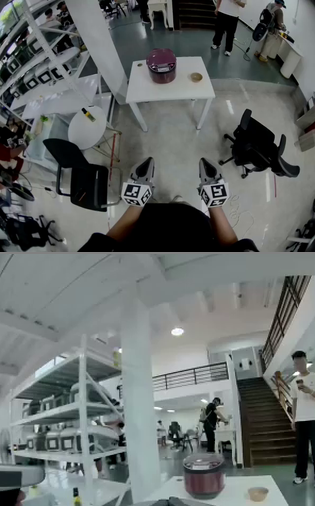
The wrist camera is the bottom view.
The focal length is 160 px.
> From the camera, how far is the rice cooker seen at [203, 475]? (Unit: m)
Estimated at 0.702 m.
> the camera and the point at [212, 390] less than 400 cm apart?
Nope
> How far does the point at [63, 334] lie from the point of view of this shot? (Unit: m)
About 2.503 m.
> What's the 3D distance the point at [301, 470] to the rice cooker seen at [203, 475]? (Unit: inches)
Straight line: 79.0 in.
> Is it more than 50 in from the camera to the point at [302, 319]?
Yep
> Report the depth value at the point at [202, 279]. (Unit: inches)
65.4 in from the camera.
